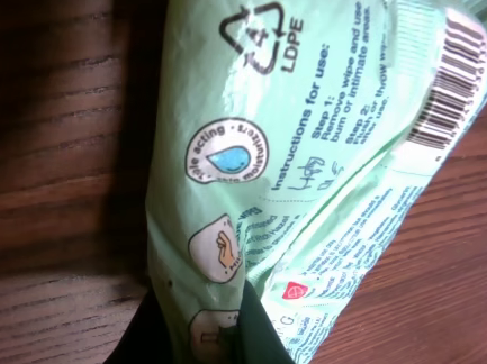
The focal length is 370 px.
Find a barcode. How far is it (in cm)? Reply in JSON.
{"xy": [439, 126], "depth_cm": 7.7}
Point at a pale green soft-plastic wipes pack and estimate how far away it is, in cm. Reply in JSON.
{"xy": [334, 71], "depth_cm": 6.3}
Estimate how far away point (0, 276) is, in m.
0.084
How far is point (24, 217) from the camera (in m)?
0.080
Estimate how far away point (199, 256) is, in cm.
6.5
